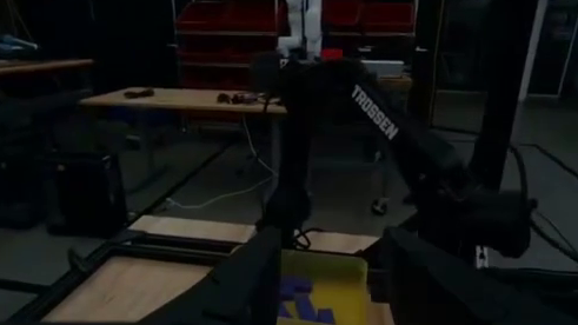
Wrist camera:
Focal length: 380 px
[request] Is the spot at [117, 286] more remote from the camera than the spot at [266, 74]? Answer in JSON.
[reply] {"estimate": false}
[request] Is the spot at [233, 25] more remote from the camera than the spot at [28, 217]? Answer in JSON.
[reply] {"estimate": true}
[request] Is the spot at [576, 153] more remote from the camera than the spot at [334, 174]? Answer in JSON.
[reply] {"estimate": true}
